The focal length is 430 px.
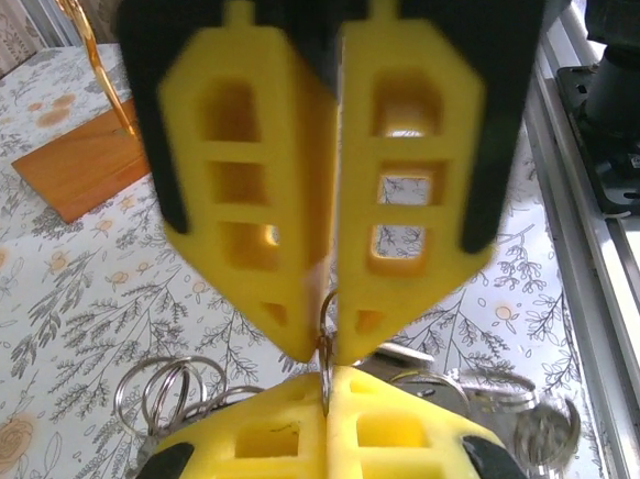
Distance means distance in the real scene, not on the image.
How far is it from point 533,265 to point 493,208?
24.3 cm

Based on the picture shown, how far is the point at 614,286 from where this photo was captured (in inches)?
10.27

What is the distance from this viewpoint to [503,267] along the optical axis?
11.03 inches

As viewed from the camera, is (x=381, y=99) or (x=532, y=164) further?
(x=532, y=164)

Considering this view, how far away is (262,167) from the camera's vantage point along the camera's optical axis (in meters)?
0.07

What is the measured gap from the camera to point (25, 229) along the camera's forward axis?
37.7 cm

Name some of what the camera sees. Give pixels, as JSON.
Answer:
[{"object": "keyring", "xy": [322, 326]}]

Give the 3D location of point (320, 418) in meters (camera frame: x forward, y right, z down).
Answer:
(0.071, 0.000, 0.029)

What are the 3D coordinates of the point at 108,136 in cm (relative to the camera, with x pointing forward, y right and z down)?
(43.1, -21.5, -10.4)

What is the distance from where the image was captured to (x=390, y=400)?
0.08m

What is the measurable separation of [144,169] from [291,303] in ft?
1.23

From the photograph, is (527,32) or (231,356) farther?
(231,356)

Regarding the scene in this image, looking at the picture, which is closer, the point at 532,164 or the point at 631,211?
the point at 631,211

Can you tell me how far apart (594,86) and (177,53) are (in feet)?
1.22

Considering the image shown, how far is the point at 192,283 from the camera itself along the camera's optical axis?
1.008 ft

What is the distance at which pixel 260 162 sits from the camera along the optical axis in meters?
0.07

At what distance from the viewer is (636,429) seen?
209 mm

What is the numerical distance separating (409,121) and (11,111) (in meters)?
0.65
